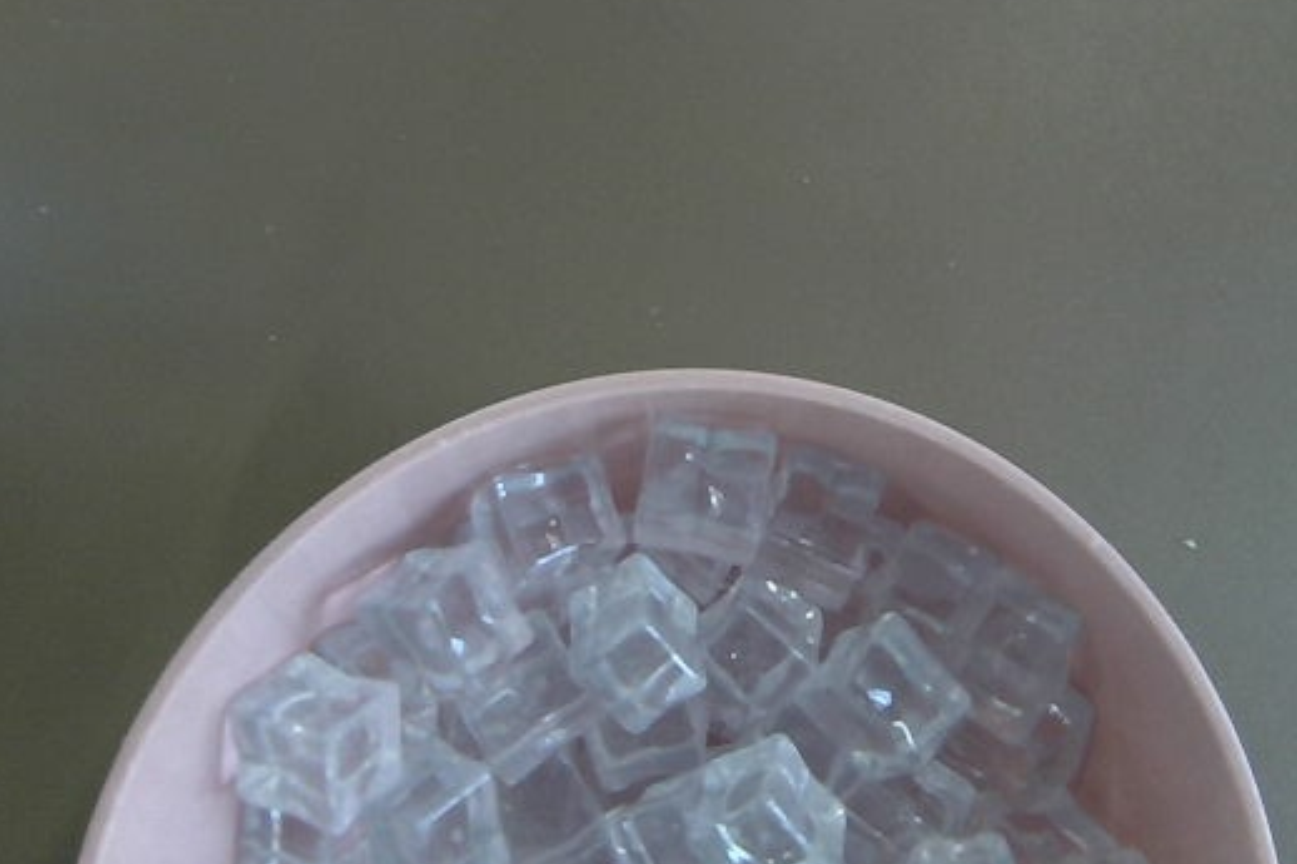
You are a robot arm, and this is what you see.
Input: Pulling the ice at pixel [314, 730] toward the side edge of the photo it's closest to: right or left?
Output: left
Input: With columns numbered from the right edge, is the column shift that would bring the ice to the centre positive or negative?
Output: negative
